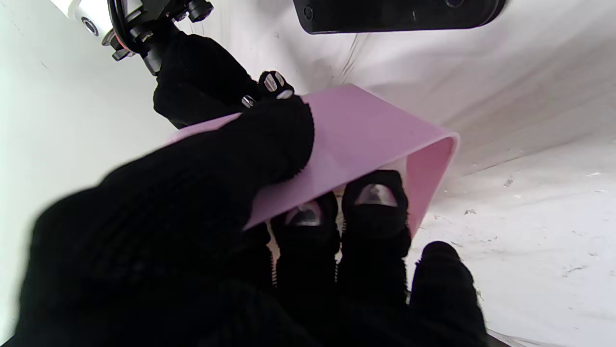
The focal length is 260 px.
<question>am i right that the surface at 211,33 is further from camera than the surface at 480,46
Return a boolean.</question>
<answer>true</answer>
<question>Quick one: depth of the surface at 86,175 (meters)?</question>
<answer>0.687</answer>
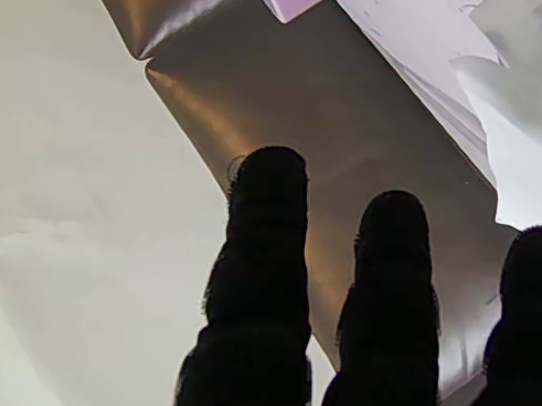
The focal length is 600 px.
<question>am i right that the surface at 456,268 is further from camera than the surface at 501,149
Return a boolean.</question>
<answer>true</answer>
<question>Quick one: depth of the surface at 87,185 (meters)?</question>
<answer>0.549</answer>
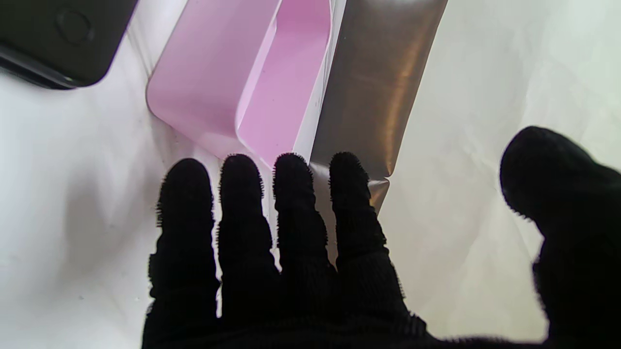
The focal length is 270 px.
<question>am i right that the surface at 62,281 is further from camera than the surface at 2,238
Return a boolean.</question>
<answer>true</answer>
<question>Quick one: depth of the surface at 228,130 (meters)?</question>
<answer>0.141</answer>
